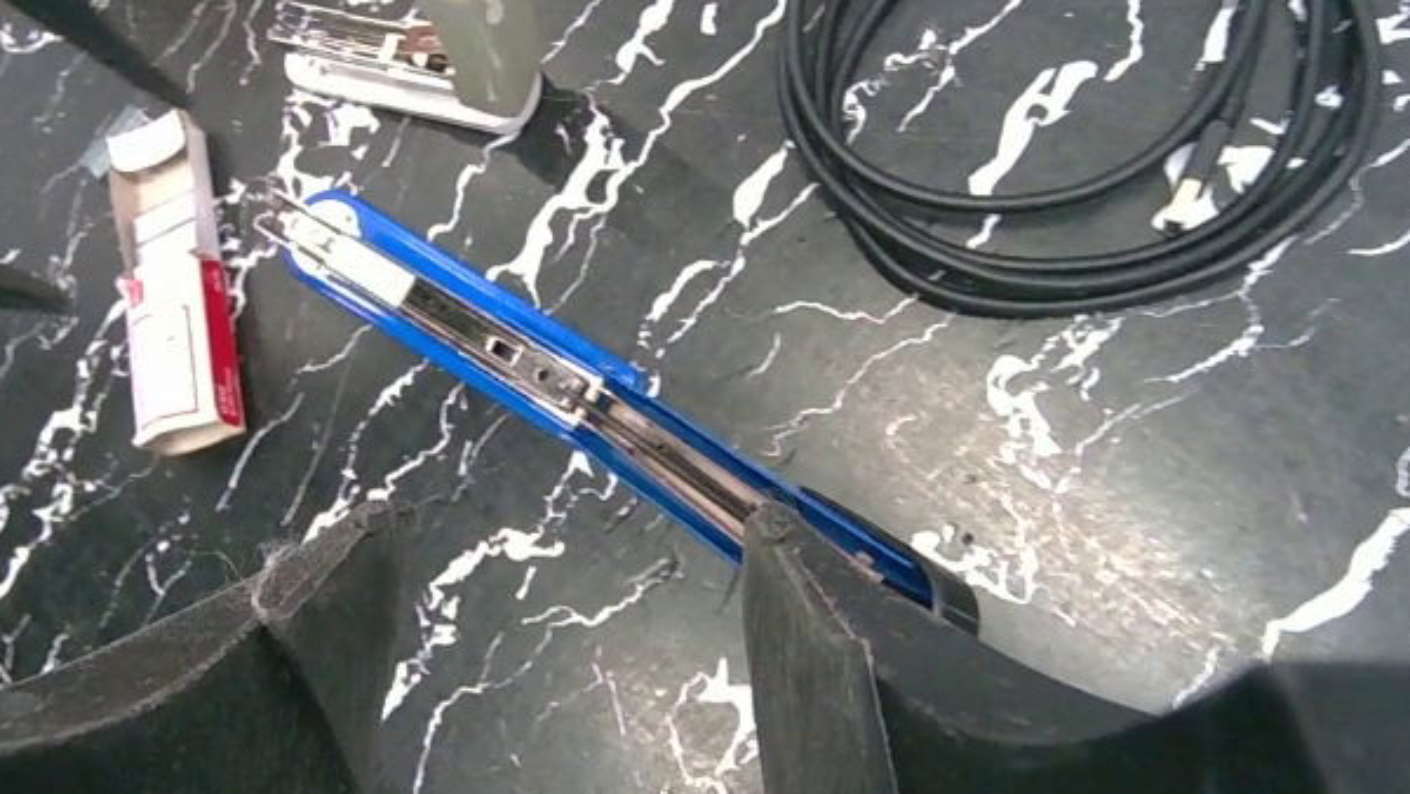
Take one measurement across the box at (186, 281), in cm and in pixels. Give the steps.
Physical span: about 3.8 cm
Endpoints: (122, 289), (227, 277)
Apparent span = sqrt((227 - 122)^2 + (289 - 277)^2) = 106 px
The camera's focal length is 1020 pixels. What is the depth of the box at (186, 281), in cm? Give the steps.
Depth = focal length * physical span / apparent span = 1020 * 3.8 / 106 = 36.6 cm
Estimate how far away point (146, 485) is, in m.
0.389
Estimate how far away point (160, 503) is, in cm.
38.6
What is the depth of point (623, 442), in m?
0.310
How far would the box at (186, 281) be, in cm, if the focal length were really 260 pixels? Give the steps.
Depth = focal length * physical span / apparent span = 260 * 3.8 / 106 = 9.3 cm
